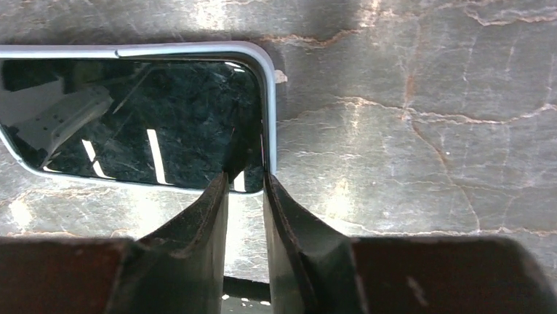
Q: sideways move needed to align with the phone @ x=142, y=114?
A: 4.7 cm left
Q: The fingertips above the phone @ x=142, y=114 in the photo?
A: no
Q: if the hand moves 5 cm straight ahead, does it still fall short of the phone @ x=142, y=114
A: no
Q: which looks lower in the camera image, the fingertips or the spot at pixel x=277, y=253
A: the spot at pixel x=277, y=253
